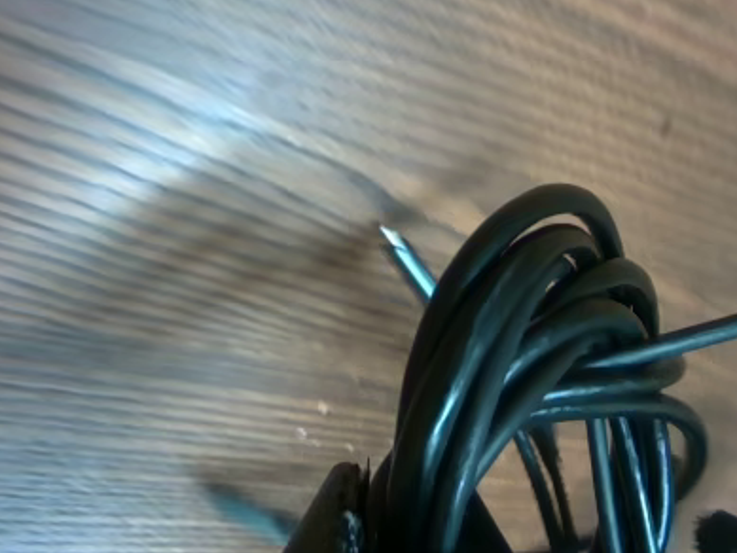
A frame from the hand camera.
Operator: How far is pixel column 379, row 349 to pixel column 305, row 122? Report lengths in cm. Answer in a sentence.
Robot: The direct distance between pixel column 379, row 349 and pixel column 305, row 122 works out to 8 centimeters.
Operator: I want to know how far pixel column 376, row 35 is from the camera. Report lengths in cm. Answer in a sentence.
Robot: Along the camera's viewing axis, pixel column 376, row 35 is 20 centimeters out.
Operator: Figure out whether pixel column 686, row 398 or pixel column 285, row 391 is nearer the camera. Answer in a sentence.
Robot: Comparing pixel column 285, row 391 and pixel column 686, row 398, the smaller distance from the camera belongs to pixel column 285, row 391.
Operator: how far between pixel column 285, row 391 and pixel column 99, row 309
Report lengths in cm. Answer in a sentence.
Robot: Pixel column 285, row 391 and pixel column 99, row 309 are 6 centimeters apart.
